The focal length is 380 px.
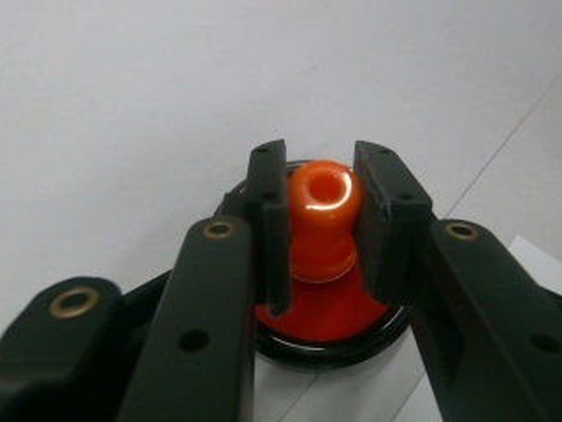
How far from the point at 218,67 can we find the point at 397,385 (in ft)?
0.484

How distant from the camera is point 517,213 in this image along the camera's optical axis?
0.458 feet

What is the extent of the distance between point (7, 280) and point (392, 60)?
179mm

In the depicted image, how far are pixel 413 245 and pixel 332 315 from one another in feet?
0.138

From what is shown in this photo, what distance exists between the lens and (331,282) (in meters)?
0.109

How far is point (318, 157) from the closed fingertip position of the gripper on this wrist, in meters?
0.047

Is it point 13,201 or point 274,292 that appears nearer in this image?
point 274,292

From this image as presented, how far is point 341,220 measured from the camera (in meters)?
0.091

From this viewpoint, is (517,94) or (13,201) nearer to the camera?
(13,201)

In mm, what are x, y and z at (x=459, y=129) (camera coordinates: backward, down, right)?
(-160, -35, 76)

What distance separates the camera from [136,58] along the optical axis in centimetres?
17.7

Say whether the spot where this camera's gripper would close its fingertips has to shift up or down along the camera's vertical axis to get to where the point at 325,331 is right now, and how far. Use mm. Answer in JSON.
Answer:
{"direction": "down", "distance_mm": 38}

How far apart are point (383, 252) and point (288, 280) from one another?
0.020 meters

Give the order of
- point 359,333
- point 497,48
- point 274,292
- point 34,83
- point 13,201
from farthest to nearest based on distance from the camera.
point 497,48 > point 34,83 > point 13,201 > point 359,333 > point 274,292

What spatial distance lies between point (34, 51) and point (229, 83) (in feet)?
0.302

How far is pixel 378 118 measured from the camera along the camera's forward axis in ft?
0.531

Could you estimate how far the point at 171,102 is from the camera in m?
0.164

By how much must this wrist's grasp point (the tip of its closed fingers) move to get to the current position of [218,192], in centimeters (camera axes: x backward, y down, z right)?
(-3.4, -0.2, -3.1)

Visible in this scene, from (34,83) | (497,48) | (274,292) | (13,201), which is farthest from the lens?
(497,48)

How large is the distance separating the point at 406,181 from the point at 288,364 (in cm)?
5.8

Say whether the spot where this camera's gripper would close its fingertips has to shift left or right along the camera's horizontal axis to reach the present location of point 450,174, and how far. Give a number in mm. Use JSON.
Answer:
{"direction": "right", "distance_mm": 59}

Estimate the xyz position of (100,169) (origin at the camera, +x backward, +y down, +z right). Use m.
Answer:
(-0.145, -0.016, -0.068)

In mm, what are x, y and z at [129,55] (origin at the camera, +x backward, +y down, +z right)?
(-178, -72, -70)

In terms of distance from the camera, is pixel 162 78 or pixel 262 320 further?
pixel 162 78

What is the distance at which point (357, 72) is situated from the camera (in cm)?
17.6

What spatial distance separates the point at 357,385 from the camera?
0.109 metres

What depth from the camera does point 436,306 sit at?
0.066m
